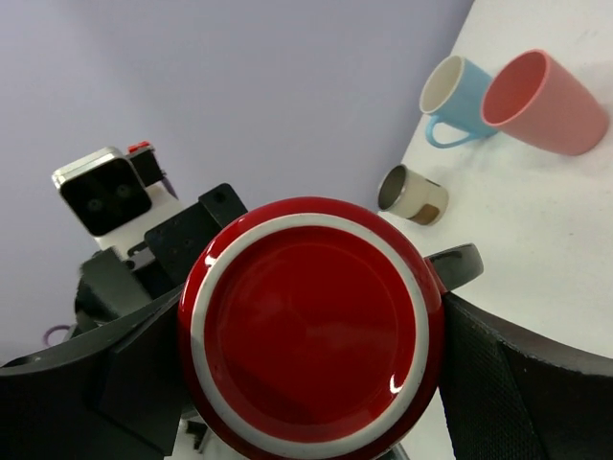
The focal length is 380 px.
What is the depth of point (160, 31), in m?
0.635
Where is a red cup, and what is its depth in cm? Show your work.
Location: (311, 326)
Endpoints: (178, 328), (443, 328)
Size in the image = 443 - 178 = 265 px
Actual size: about 7.6 cm
Depth = focal length * actual size / size in the image = 380 * 7.6 / 265 = 10.9 cm
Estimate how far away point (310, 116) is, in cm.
73.2
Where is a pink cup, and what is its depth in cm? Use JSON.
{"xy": [541, 101], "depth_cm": 33.6}
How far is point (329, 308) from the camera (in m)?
0.111
